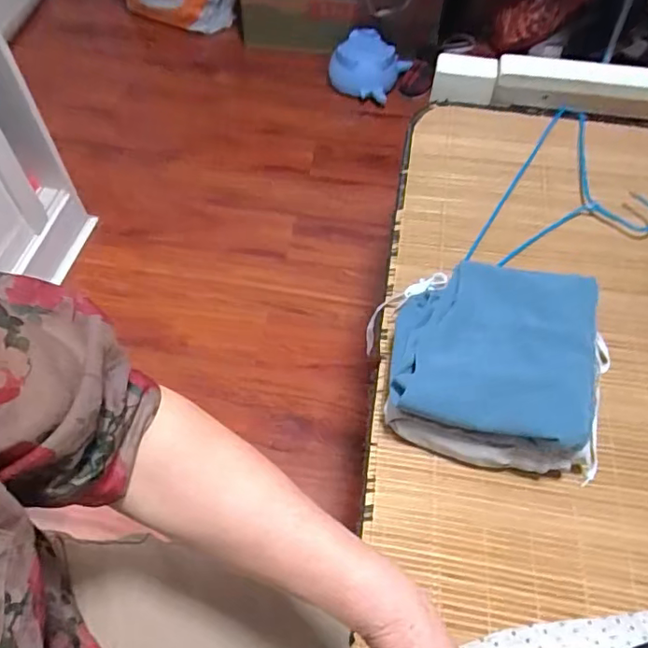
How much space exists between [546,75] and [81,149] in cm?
124.7

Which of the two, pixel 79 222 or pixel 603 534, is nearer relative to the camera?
pixel 603 534

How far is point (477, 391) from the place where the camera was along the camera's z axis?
539mm

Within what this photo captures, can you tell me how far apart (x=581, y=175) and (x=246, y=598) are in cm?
74.4

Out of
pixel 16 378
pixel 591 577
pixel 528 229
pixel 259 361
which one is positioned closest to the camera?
pixel 16 378

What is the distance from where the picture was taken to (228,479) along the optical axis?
1.072ft

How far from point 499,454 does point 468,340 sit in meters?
0.121

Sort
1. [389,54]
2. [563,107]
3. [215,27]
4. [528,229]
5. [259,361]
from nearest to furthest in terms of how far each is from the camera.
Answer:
[528,229] < [563,107] < [259,361] < [389,54] < [215,27]

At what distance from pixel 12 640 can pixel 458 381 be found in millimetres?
415

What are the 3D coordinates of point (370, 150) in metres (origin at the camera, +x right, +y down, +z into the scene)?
(0.131, -0.490, 1.565)

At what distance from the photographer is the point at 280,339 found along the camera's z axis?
116.2 cm

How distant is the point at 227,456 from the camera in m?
0.333

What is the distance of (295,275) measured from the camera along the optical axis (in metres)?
1.267

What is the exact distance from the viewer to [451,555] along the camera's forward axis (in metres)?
0.534

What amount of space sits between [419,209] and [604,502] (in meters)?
0.451

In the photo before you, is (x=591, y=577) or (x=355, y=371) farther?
(x=355, y=371)

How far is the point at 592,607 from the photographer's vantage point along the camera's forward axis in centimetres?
51.7

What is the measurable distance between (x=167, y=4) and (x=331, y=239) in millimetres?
1115

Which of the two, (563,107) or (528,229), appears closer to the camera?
(528,229)

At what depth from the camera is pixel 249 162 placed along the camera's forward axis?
153.9 cm

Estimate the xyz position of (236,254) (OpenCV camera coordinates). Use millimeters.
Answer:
(-202, -160, 1275)

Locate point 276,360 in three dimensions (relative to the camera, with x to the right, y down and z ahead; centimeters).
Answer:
(-9.6, 7.5, 112.4)

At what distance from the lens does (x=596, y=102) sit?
896 millimetres
